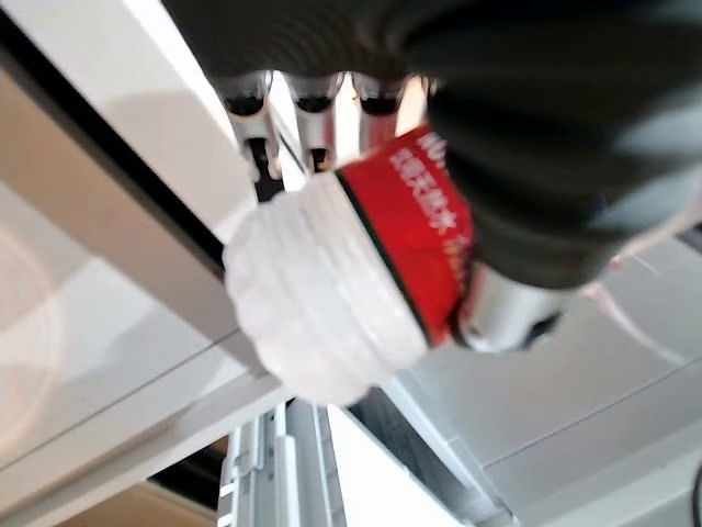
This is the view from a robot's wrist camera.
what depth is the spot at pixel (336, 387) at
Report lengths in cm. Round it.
approximately 10 cm
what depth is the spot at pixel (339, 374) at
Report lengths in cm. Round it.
approximately 10 cm
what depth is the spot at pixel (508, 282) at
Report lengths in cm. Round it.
approximately 7 cm
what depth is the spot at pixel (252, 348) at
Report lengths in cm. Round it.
approximately 28 cm
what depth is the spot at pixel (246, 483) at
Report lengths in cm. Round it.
approximately 35 cm
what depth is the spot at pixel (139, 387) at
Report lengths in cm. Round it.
approximately 27 cm
